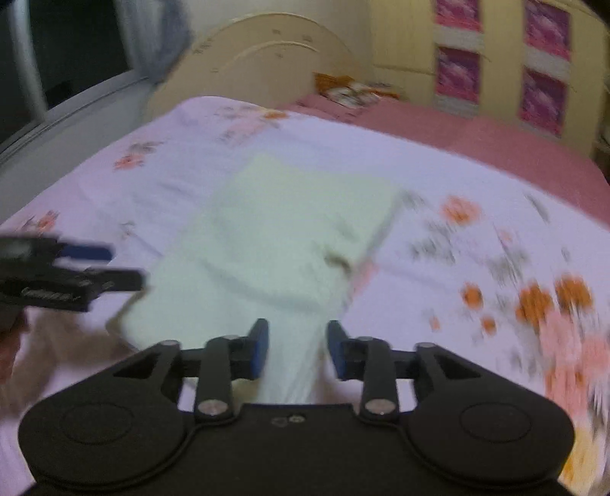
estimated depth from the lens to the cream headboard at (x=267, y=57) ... 1.27 metres.
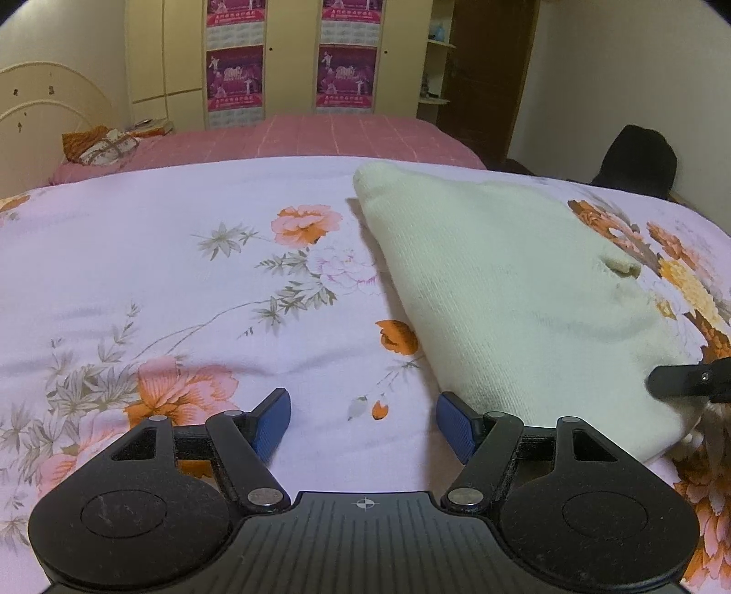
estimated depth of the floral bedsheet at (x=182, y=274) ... 0.20 metres.
